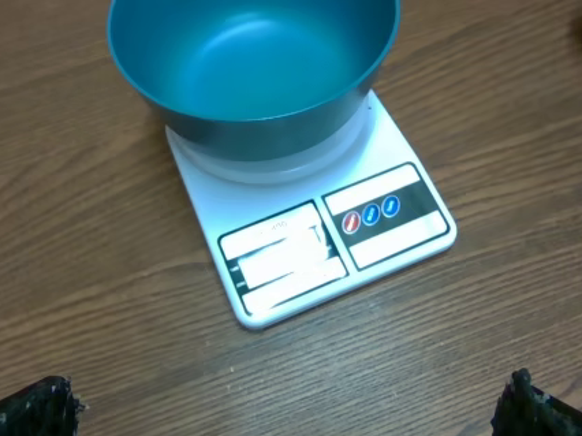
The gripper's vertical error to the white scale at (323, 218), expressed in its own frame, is 3.8 centimeters down.
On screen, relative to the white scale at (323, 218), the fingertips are lower.
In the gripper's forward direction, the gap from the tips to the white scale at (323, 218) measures 19.6 centimeters.
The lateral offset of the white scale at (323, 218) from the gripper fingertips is 2.0 centimeters to the right.
